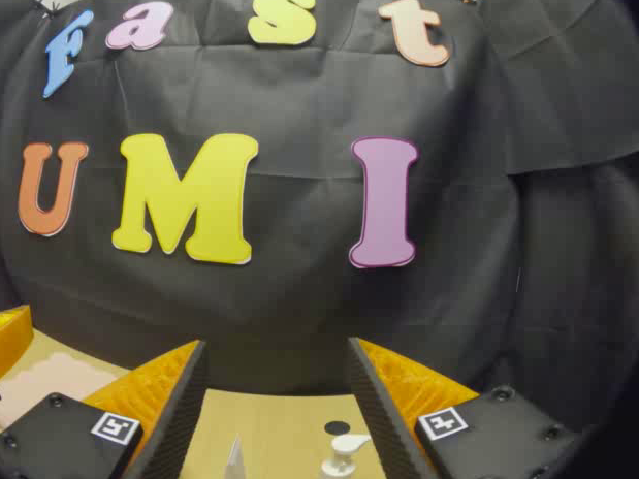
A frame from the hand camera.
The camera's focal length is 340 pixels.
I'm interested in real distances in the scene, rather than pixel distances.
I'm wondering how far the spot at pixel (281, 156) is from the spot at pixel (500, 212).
0.625 meters
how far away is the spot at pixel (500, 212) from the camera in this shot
0.865 meters
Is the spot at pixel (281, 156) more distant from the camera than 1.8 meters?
no
